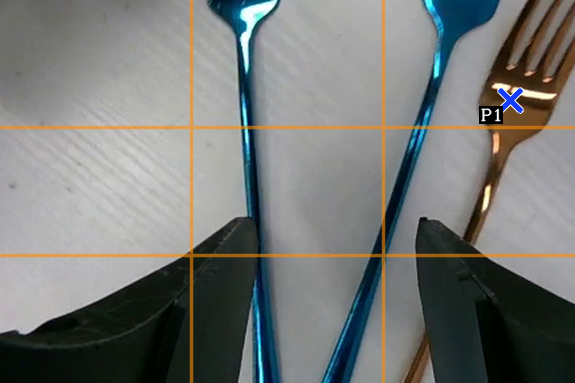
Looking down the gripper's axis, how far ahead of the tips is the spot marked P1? Approximately 0.04 m
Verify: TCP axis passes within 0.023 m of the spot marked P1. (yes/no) No
